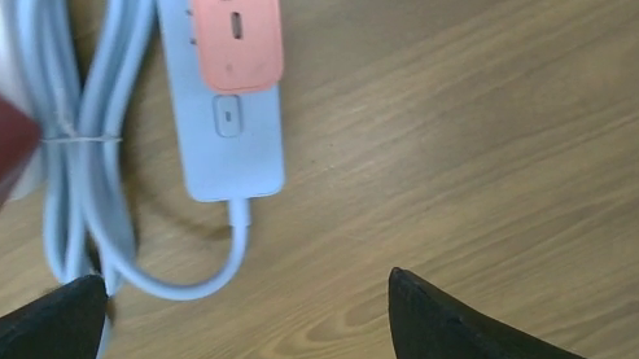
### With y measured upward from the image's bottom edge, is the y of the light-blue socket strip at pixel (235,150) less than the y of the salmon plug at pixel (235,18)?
yes

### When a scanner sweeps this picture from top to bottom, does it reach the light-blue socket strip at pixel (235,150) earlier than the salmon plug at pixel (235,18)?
no

